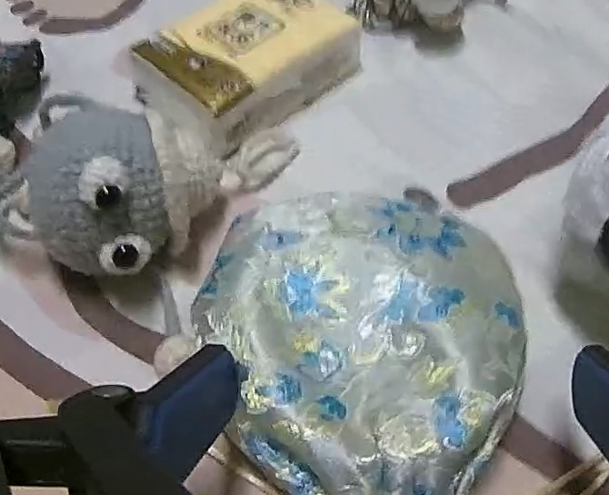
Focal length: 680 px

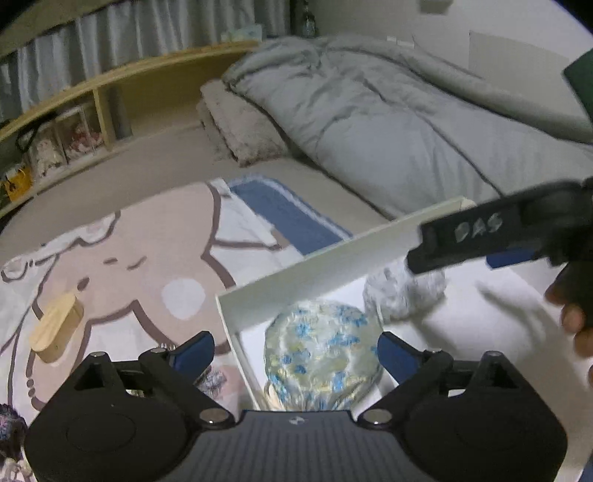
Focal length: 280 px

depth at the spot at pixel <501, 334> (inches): 7.9
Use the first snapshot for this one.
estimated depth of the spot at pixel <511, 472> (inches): 6.6
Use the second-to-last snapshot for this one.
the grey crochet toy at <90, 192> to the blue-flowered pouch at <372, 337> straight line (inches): 3.3
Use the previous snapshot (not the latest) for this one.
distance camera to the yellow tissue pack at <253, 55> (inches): 9.1
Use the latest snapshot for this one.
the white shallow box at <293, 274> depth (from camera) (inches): 9.0
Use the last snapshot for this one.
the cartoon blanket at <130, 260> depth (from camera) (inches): 12.6
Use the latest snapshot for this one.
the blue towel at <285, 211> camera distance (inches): 14.9
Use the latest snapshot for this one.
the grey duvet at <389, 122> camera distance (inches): 16.4
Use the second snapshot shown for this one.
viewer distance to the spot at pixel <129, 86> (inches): 31.1
